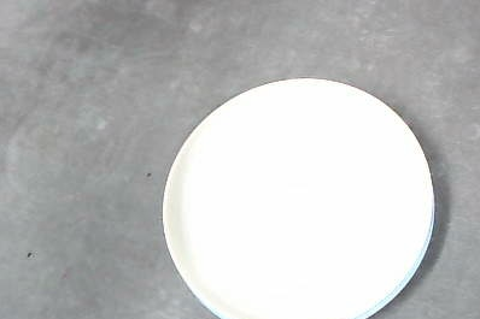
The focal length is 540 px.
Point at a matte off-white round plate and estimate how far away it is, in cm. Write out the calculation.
Position in the image: (297, 210)
Opposite edges: (177, 269), (420, 147)
Size in pixels = sqrt((420 - 177)^2 + (269 - 147)^2) = 272 px
Real size: about 20.4 cm
Distance = focal length * real size / size in pixels = 540 * 20.4 / 272 = 40.5 cm
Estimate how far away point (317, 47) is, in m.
0.504
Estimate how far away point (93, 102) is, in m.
0.526
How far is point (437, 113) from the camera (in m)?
0.450
